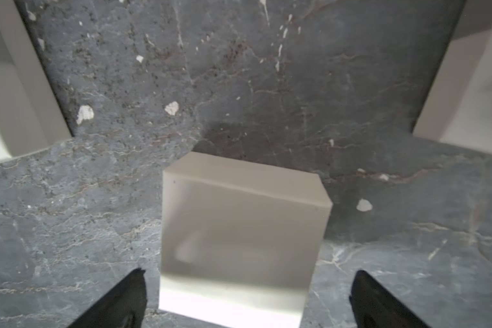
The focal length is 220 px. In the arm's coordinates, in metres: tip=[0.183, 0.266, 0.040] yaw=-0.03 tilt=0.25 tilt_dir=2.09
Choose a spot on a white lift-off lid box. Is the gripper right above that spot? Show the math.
White lift-off lid box: pixel (251, 248)
Going straight down, the gripper lands at: (253, 279)
Gap right in the picture ≈ -0.001 m
Gap up in the picture ≈ 0.019 m
Picture right, in the arm's axes = (cos(yaw), sin(yaw)) = (cos(-0.03), sin(-0.03)) = (1.000, -0.030)
Picture up, in the arm's axes = (-sin(yaw), cos(yaw)) = (0.030, 1.000)
Move = gap right × picture right + gap up × picture up = -0.001 × (1.000, -0.030) + 0.019 × (0.030, 1.000) = (0.000, 0.019) m
Goal = tip + move = (0.183, 0.266) + (0.000, 0.019) = (0.183, 0.285) m
Length of the move = √(0.000² + 0.019²) = 0.019 m
Lined up (within 0.02 m)? 0.019 < 0.02, so yes
